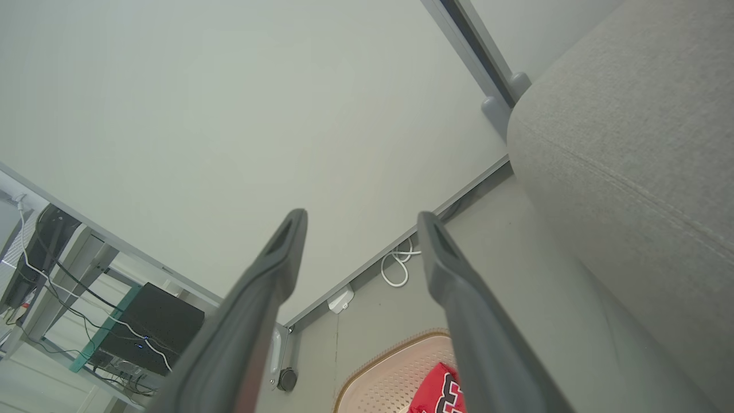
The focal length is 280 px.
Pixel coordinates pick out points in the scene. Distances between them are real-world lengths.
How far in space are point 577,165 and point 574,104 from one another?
0.073 metres

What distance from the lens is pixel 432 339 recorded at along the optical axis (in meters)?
0.469

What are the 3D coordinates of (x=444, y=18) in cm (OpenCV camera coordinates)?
(16.5, -38.3, 56.8)

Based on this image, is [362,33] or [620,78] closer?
[620,78]

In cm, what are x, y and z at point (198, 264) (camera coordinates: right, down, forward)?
(-49.5, 18.1, 82.4)

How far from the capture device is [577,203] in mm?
270

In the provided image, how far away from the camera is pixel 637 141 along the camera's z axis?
21.1 centimetres

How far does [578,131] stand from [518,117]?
119 millimetres

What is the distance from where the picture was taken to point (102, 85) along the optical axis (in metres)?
0.569

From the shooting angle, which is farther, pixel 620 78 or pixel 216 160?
pixel 216 160

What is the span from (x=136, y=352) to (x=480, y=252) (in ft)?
5.911

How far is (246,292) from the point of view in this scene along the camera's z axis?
71mm

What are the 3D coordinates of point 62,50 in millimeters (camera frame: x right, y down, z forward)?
(-614, -313, 528)

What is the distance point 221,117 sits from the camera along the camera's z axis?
0.626 m

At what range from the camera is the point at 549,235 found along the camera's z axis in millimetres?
594

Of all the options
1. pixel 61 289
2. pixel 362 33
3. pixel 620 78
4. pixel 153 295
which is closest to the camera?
pixel 620 78

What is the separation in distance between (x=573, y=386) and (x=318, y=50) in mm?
747

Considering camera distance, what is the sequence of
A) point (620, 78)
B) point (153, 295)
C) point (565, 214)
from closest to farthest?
point (620, 78)
point (565, 214)
point (153, 295)

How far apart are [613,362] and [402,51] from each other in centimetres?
66.0

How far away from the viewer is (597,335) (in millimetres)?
429

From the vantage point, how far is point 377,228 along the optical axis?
0.813 metres

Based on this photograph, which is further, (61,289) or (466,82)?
(61,289)

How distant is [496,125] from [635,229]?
1.781 ft
